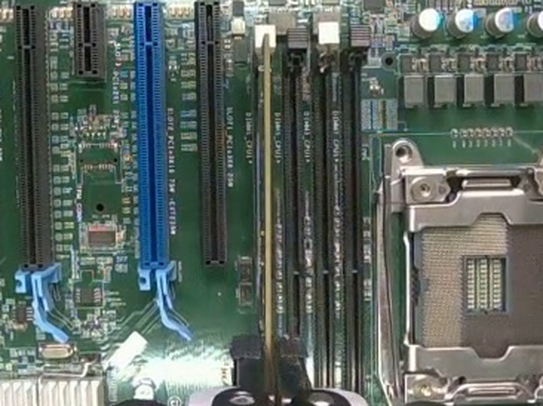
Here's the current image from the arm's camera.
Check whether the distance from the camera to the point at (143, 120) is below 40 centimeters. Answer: yes
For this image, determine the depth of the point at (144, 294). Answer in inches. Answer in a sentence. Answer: Measured from the camera, the point at (144, 294) is 8.3 inches away.
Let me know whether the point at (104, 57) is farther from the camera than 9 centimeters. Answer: yes
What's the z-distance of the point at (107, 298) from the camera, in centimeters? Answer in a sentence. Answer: In camera coordinates, the point at (107, 298) has a depth of 20.9 centimeters.
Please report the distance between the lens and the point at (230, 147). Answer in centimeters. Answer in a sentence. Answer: The point at (230, 147) is at a depth of 20.7 centimeters.
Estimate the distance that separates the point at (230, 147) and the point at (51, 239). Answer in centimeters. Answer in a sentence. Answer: The 3D distance between the point at (230, 147) and the point at (51, 239) comes to 7.2 centimeters.
